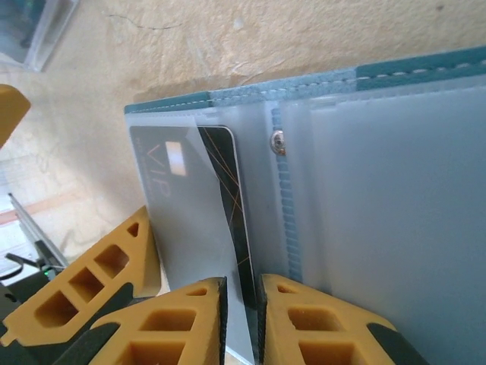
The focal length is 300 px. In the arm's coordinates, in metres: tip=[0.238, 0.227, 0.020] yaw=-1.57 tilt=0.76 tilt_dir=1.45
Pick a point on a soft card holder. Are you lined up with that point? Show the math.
Soft card holder: at (395, 228)
Where the gripper would land if it went straight down: (250, 283)
Error right in the image: about 0.037 m
Error up in the image: about 0.034 m
Image right, in the arm's axes = (cos(yaw), sin(yaw)) = (cos(-1.57), sin(-1.57)) = (0.001, -1.000)
Image up, in the arm's axes = (-sin(yaw), cos(yaw)) = (1.000, 0.001)
Move = error right * image right + error up * image up = 0.037 * (0.001, -1.000) + 0.034 * (1.000, 0.001) = (0.034, -0.037) m
Goal = tip + move = (0.238, 0.227) + (0.034, -0.037) = (0.272, 0.190) m
Distance to move = sqrt(0.034^2 + (-0.037)^2) = 0.050 m
Lined up (within 0.02 m)? 0.050 >= 0.02, so no
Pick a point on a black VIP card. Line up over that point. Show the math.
Black VIP card: at (228, 198)
Where the gripper would land if it went straight down: (250, 283)
Error right in the image: about -0.009 m
Error up in the image: about 0.027 m
Image right, in the arm's axes = (cos(yaw), sin(yaw)) = (cos(-1.57), sin(-1.57)) = (0.001, -1.000)
Image up, in the arm's axes = (-sin(yaw), cos(yaw)) = (1.000, 0.001)
Move = error right * image right + error up * image up = -0.009 * (0.001, -1.000) + 0.027 * (1.000, 0.001) = (0.027, 0.009) m
Goal = tip + move = (0.238, 0.227) + (0.027, 0.009) = (0.265, 0.236) m
Distance to move = sqrt(0.027^2 + 0.009^2) = 0.028 m
Lined up before the move (within 0.02 m)? 0.028 >= 0.02, so no
